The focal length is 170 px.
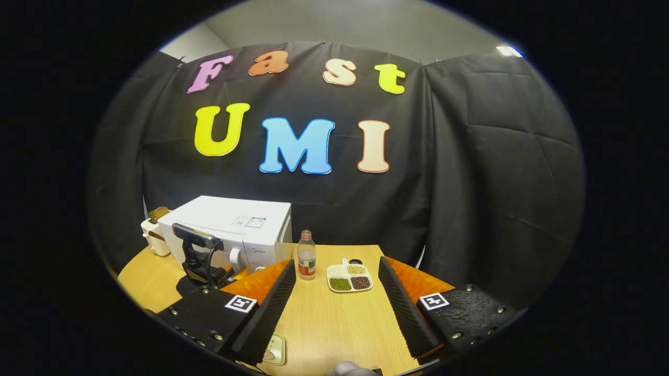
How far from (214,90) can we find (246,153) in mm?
519

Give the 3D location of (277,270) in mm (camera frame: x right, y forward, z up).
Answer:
(-48, 119, -73)

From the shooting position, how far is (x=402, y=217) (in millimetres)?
839

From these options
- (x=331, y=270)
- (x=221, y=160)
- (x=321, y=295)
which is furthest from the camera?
(x=221, y=160)

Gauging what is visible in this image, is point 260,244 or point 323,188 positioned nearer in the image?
point 260,244

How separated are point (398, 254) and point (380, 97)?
1005 mm

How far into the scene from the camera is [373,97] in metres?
0.75

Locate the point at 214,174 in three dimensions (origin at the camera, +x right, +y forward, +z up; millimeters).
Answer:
(-623, 689, 102)

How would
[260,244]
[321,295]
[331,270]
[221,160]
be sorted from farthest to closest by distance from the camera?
[221,160], [331,270], [321,295], [260,244]

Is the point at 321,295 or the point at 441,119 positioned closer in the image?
the point at 321,295

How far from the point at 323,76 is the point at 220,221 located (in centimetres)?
88.7

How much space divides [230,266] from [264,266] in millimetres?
97

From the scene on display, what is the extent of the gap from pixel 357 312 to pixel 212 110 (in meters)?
1.16

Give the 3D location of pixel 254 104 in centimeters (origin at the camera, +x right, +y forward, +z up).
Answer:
(-40.5, 65.7, 49.8)

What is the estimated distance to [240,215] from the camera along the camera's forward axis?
453 mm

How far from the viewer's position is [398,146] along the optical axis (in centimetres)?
80.7

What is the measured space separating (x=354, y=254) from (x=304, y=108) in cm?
79.9

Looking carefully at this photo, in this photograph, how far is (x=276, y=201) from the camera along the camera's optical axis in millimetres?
776

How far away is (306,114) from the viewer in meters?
0.72

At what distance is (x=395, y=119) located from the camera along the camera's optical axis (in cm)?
78.0

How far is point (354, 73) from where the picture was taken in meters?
0.71

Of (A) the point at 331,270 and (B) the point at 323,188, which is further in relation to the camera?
(B) the point at 323,188

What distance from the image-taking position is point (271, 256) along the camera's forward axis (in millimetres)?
346
